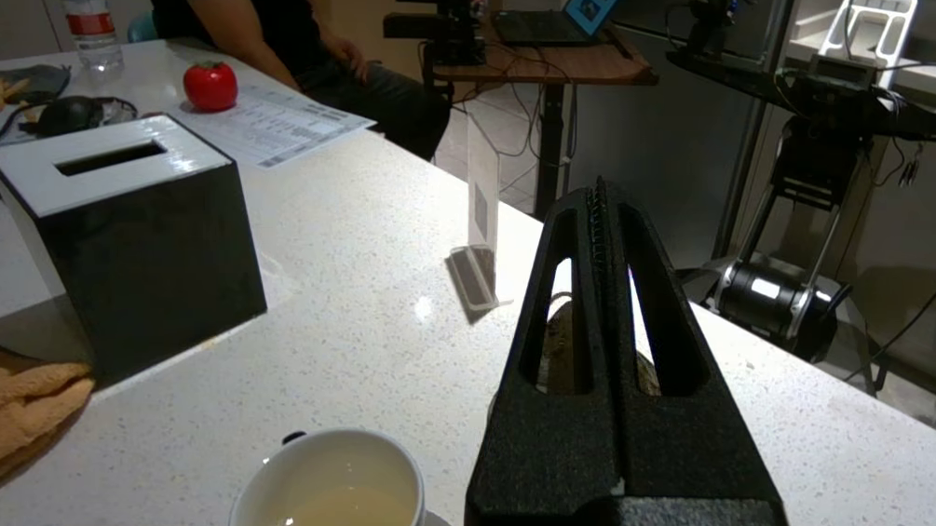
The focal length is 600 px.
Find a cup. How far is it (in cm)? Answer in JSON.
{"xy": [329, 487], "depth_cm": 31.8}
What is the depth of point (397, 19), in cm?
135.6
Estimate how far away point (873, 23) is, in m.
1.183
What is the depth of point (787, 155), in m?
1.203
